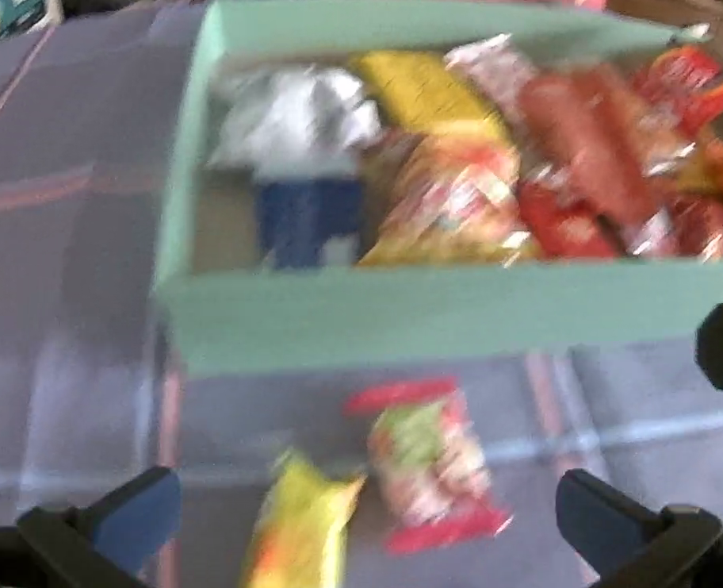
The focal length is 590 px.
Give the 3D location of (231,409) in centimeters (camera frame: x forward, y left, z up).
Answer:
(22.3, 5.1, -4.4)

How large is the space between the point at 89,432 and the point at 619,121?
32.2cm

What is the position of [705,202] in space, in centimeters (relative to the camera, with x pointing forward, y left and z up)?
(29.1, -19.4, 5.4)

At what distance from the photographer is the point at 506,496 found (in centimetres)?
20.7

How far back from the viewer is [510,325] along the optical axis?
228mm

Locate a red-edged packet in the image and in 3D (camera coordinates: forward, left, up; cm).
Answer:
[431,468], at (19.8, -2.4, -6.0)

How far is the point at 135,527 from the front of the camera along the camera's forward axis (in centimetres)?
10.6

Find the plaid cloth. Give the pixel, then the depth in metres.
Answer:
(3, 297), 0.249 metres

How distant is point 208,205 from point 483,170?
0.136m

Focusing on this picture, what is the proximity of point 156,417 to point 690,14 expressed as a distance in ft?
2.865

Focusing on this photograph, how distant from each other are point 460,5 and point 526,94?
78mm

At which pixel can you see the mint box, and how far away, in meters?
(439, 317), 0.218 meters

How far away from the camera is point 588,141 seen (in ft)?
0.996

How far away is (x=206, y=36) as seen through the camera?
313mm

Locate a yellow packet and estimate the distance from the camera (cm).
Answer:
(296,555), 16.8 cm

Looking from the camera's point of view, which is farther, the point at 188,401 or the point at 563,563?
the point at 188,401

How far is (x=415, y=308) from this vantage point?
0.212 m

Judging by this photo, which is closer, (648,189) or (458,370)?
(458,370)

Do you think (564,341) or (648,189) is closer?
(564,341)

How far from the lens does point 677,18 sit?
709 millimetres

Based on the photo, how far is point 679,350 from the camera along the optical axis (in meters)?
0.253
